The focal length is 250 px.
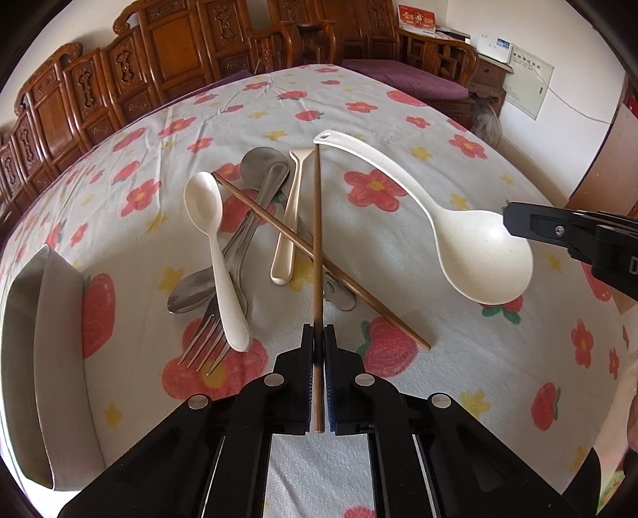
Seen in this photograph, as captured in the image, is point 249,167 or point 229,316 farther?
point 249,167

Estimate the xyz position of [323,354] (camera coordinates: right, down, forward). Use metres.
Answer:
(0.002, 0.039, 0.111)

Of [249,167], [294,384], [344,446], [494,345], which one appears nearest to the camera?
[294,384]

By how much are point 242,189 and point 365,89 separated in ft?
1.024

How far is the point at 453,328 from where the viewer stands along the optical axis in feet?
0.424

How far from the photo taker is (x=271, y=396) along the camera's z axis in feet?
0.238

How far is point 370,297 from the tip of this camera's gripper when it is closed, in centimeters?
3.6

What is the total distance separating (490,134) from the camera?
1079mm

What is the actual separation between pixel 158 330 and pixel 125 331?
0.034 metres

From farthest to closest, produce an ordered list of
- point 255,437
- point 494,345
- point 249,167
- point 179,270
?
point 249,167 → point 179,270 → point 494,345 → point 255,437

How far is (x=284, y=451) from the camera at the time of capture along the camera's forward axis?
0.100 metres

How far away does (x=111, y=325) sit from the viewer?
0.135m

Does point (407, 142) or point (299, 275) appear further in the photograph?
point (407, 142)

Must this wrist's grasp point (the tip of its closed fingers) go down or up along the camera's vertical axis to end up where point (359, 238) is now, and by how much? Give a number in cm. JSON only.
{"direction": "up", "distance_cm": 5.7}

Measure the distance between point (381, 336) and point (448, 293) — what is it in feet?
0.178

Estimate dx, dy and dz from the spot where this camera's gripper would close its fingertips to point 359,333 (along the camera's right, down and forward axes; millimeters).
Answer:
(23, 0, 1)

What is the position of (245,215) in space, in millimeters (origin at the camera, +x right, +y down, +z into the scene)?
(-56, -43, 179)

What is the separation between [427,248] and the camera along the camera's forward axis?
0.522 feet

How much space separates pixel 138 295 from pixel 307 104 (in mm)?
316

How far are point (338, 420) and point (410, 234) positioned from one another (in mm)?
136

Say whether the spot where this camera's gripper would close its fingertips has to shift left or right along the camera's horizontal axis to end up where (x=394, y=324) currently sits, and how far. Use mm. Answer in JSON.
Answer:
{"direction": "right", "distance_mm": 43}

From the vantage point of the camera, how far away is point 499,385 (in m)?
0.108

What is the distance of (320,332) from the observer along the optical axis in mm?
117

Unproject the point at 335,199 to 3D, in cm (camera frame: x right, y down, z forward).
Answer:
(1.3, -5.5, 18.4)

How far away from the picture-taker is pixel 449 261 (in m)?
0.123

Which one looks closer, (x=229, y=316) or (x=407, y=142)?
(x=229, y=316)

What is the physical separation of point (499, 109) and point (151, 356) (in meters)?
1.867
